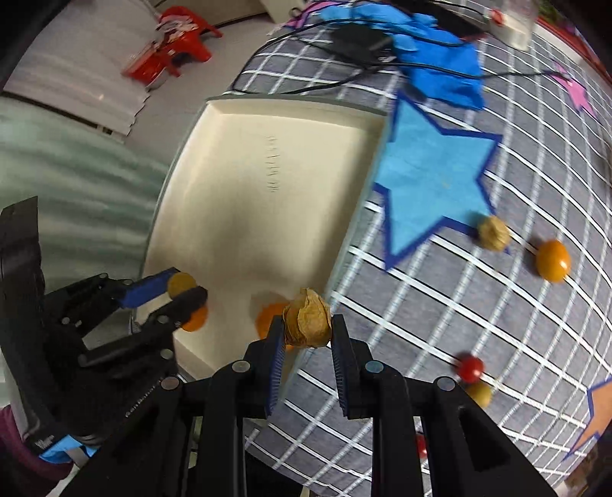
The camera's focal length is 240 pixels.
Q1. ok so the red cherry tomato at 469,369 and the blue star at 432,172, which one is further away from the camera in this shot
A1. blue star

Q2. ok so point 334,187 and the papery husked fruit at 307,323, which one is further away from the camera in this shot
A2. point 334,187

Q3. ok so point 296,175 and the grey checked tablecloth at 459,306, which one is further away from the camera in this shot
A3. point 296,175

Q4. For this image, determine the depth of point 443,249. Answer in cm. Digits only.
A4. 16.0

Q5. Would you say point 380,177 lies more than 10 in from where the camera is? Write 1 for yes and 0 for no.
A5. 0

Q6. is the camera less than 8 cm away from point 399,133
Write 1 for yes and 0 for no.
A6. 0

